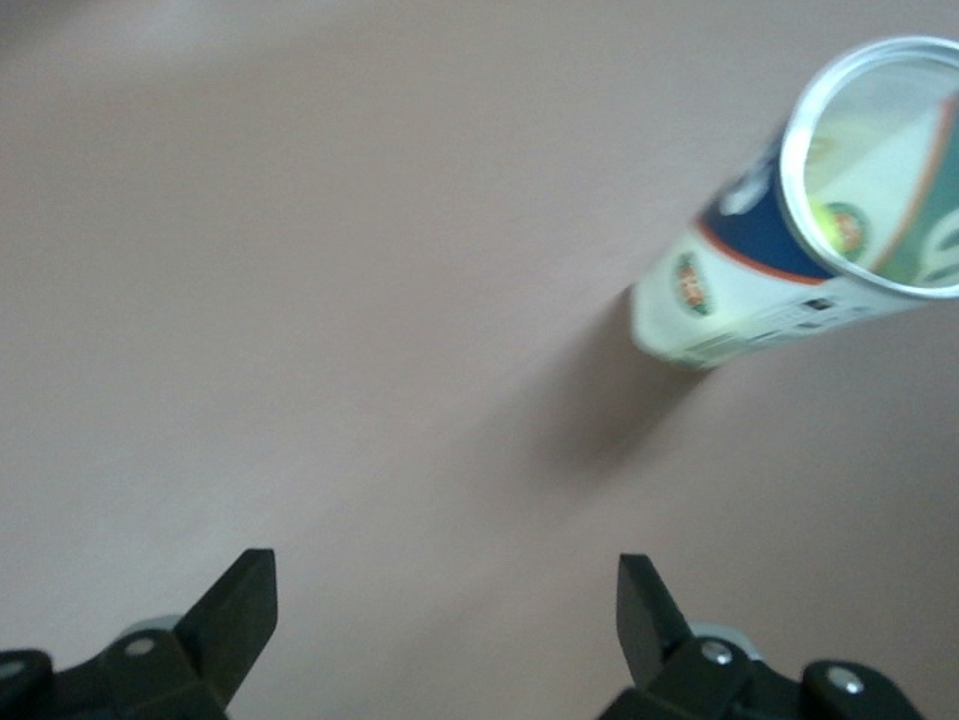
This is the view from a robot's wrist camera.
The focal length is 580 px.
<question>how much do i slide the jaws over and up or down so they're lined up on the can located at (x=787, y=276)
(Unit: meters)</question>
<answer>right 0.116 meters and up 0.090 meters</answer>
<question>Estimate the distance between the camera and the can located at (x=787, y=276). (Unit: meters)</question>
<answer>0.201 meters</answer>
